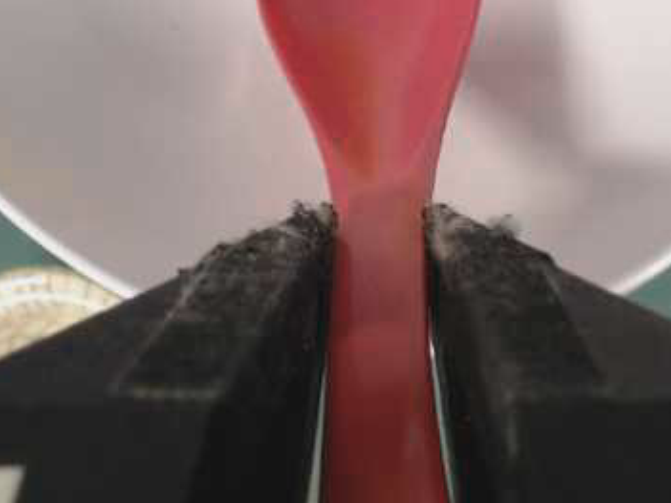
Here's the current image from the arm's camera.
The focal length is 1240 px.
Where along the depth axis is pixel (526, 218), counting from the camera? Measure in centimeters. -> approx. 19.8 cm
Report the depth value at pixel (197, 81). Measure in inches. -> approx. 8.8 in
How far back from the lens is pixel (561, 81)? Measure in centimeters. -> approx. 20.8 cm
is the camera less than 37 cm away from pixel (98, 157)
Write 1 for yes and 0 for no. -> 1
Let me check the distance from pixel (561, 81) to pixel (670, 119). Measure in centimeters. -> approx. 2.7 cm
